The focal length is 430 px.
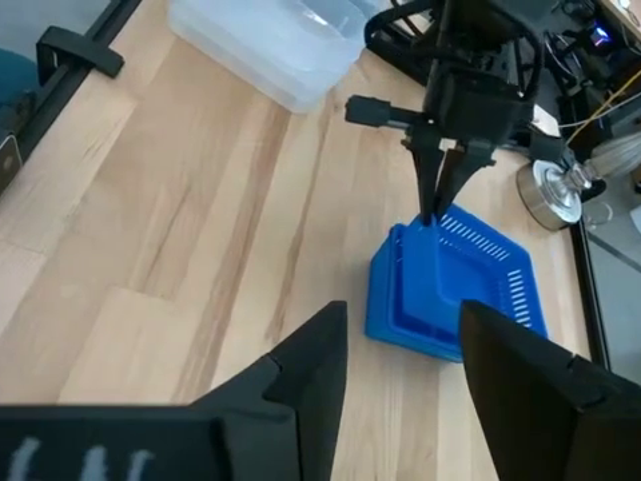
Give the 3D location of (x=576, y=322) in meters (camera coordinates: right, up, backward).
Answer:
(0.379, -0.122, -0.605)

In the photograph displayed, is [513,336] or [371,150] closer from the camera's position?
[513,336]

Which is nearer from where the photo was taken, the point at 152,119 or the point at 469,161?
the point at 469,161

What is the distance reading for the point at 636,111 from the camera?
2.643m

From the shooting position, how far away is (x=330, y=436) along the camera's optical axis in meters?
0.081

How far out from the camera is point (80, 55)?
15.31 inches

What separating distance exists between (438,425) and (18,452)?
1.438 feet

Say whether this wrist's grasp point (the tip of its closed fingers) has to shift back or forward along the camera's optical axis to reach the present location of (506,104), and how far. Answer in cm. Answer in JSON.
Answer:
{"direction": "forward", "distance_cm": 18.9}

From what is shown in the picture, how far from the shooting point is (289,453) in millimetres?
54

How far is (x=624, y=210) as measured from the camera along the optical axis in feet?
9.137

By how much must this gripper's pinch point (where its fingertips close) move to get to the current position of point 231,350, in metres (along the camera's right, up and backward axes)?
(-0.091, -0.069, -0.246)

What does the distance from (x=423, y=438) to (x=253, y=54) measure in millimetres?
418

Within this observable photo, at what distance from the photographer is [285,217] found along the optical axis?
433mm

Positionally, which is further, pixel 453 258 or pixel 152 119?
pixel 453 258

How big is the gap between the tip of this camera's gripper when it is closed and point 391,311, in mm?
274

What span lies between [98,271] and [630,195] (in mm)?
3565

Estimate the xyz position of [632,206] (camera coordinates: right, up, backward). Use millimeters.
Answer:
(2217, 244, -2870)

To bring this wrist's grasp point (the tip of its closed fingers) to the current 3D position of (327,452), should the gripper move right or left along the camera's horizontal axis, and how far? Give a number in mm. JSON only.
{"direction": "left", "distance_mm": 19}

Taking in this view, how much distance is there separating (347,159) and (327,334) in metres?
0.442

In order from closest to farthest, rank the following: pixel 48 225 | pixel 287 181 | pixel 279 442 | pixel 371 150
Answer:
1. pixel 279 442
2. pixel 48 225
3. pixel 287 181
4. pixel 371 150

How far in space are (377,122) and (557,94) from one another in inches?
128.99

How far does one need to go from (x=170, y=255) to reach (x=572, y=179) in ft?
1.966

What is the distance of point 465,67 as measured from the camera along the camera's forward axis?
0.309 m

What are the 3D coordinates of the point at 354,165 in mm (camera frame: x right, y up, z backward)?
(41, 89, -512)

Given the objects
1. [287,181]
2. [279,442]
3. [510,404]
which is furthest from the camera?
[287,181]

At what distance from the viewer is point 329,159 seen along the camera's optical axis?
494 mm

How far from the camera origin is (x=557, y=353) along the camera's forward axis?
7.2 centimetres
